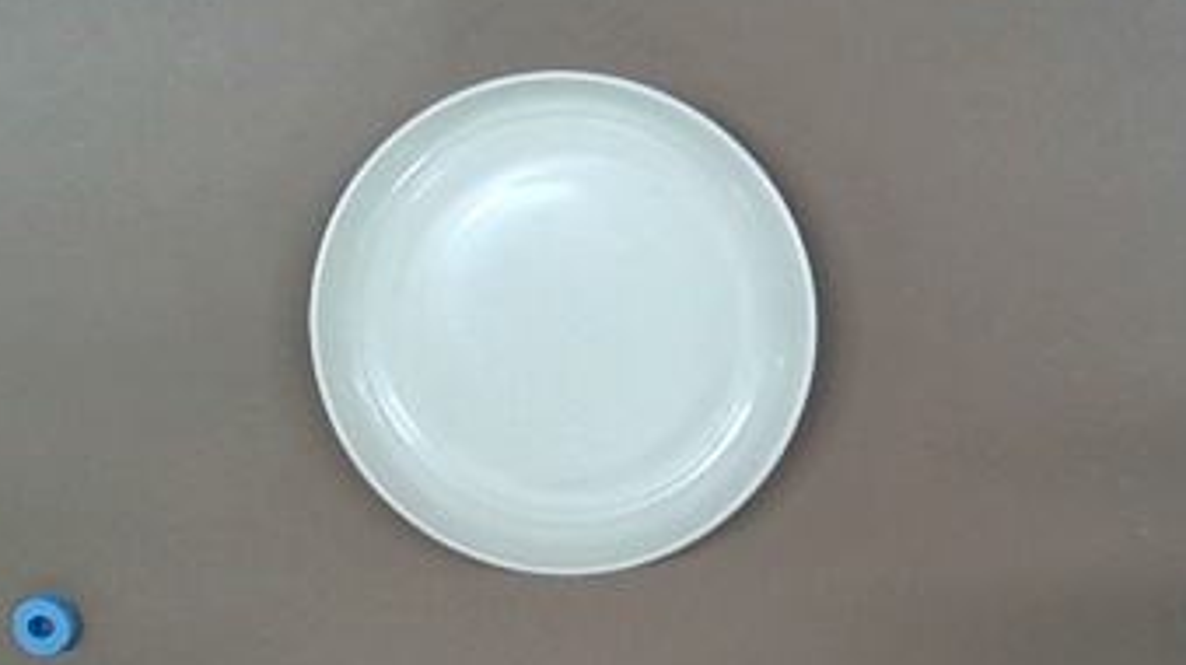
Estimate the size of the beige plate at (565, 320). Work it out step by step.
Real span ≈ 20.3 cm
Edge pixels: (309, 325), (820, 325)
Span in pixels = 820 − 309 = 511 px
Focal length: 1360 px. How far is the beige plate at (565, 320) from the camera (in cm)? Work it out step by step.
Depth = focal length × real span / span in pixels = 1360 × 20.3 / 511 = 54.0 cm
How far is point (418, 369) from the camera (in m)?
0.555
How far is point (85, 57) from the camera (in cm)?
54.1
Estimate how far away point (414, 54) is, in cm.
53.8
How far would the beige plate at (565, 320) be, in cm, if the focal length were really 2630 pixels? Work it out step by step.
Depth = focal length × real span / span in pixels = 2630 × 20.3 / 511 = 104.5 cm
